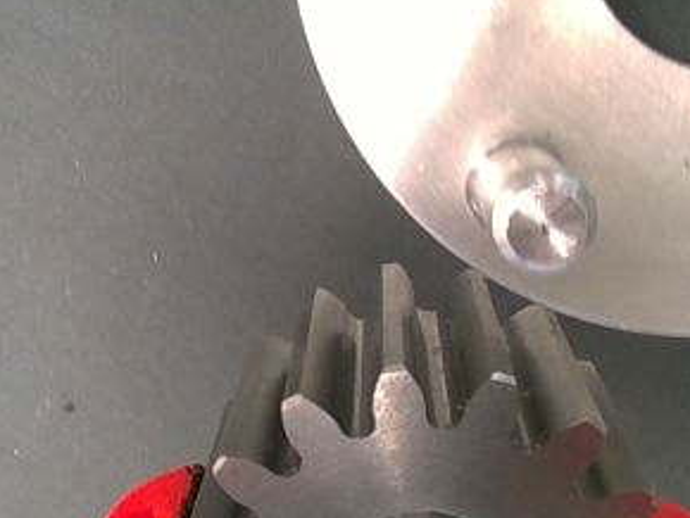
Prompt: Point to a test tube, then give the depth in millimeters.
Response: I don't see the test tube anywhere in the frame.

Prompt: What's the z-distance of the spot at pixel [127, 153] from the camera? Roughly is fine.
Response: About 154mm.

